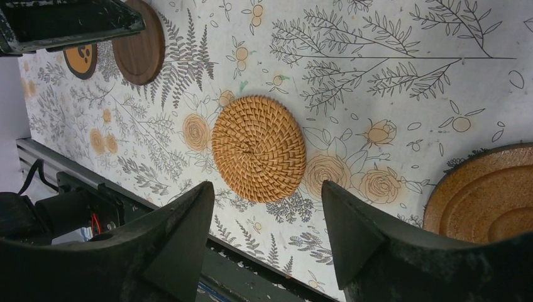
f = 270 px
**Question:** Is the orange wood coaster near <480, 204> less than 100 millimetres away from the gripper tips or not? Return a boolean.
**Answer:** false

**Question:** How far is the tan woven coaster near <258, 138> from the end effector fingertips?
**Answer:** 96 millimetres

